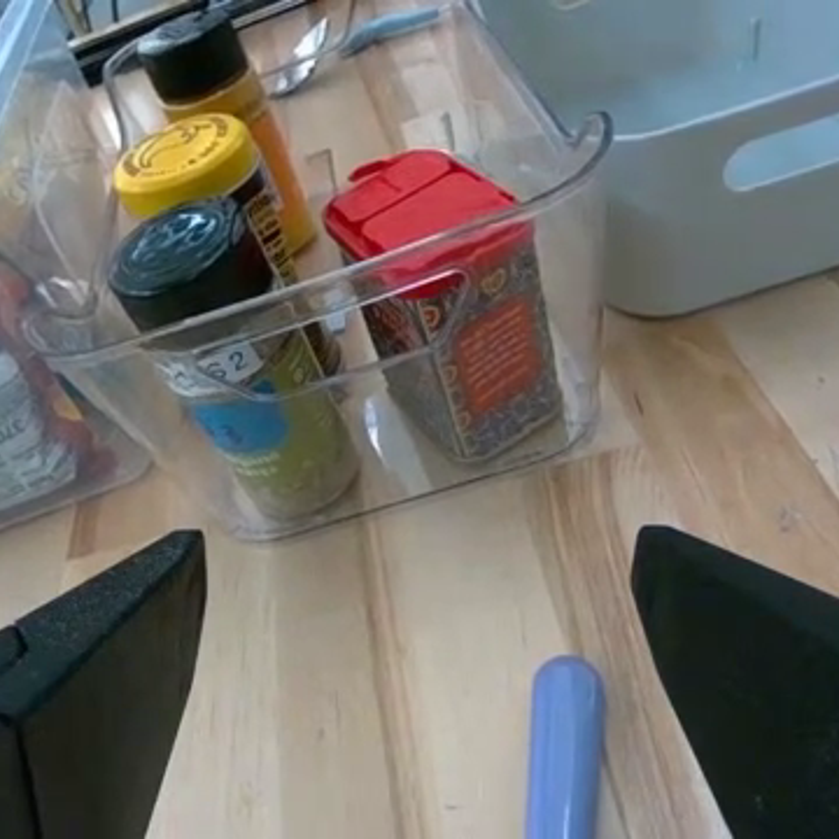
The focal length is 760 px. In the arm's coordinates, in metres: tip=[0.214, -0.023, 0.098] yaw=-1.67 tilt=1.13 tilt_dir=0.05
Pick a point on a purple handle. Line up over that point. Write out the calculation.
Purple handle: at (567, 723)
Where the gripper would land: (531, 805)
Error right in the image ≈ 0.012 m
Error up in the image ≈ 0.017 m
Image right, in the arm's axes = (cos(yaw), sin(yaw)) = (cos(-1.67), sin(-1.67)) = (-0.099, -0.995)
Image up, in the arm's axes = (-sin(yaw), cos(yaw)) = (0.995, -0.099)
Move = error right * image right + error up * image up = 0.012 * (-0.099, -0.995) + 0.017 * (0.995, -0.099) = (0.016, -0.014) m
Goal = tip + move = (0.214, -0.023) + (0.016, -0.014) = (0.230, -0.037) m
Distance to move = sqrt(0.016^2 + (-0.014)^2) = 0.021 m
Lined up to begin with (within 0.02 m)? 0.021 >= 0.02, so no
